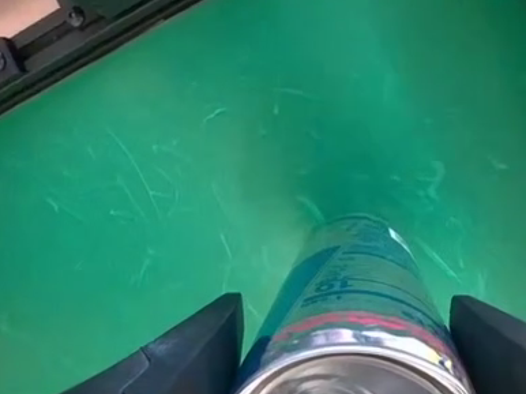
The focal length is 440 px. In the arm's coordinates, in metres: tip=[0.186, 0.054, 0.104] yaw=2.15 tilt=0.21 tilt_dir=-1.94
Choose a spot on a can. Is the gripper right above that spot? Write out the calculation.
Can: pixel (346, 382)
Going straight down, the gripper lands at: (347, 313)
Error right in the image ≈ 0.001 m
Error up in the image ≈ 0.000 m
Image right, in the arm's axes = (cos(yaw), sin(yaw)) = (cos(2.15), sin(2.15)) = (-0.547, 0.837)
Image up, in the arm's axes = (-sin(yaw), cos(yaw)) = (-0.837, -0.547)
Move = error right × image right + error up × image up = 0.001 × (-0.547, 0.837) + 0.000 × (-0.837, -0.547) = (-0.001, 0.001) m
New position = tip + move = (0.186, 0.054) + (-0.001, 0.001) = (0.185, 0.055) m
Length of the move = √((-0.001)² + 0.001²) = 0.001 m
Lined up (within 0.02 m)? 0.001 < 0.02, so yes
